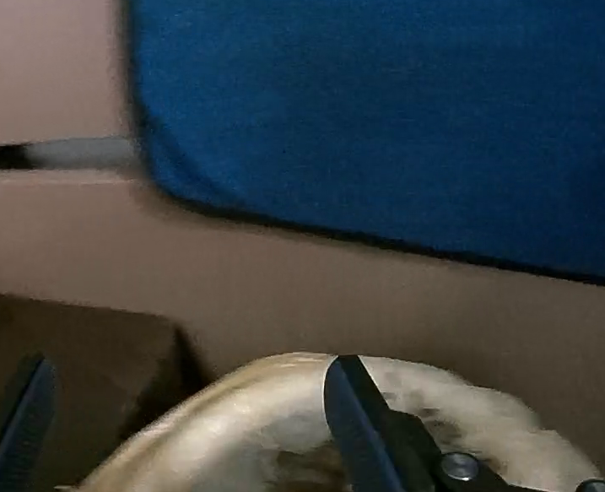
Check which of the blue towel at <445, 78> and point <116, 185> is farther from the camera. Of the blue towel at <445, 78> and point <116, 185>, the more remote from the camera is point <116, 185>.
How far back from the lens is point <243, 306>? Seen from the camera, point <243, 306> lies at a depth of 35.4 centimetres.
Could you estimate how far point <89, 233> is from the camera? The camera is separated from point <89, 233> by 34.2 centimetres.
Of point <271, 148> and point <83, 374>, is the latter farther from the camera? Yes
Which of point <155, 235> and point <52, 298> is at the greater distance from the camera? Between point <52, 298> and point <155, 235>, the one that lies farther from the camera is point <52, 298>.
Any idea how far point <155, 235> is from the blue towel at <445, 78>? Between point <155, 235> and the blue towel at <445, 78>, the distance is 20.6 centimetres.
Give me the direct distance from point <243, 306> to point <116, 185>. A string stretched from point <243, 306> to point <116, 185> would measure 11.8 centimetres.
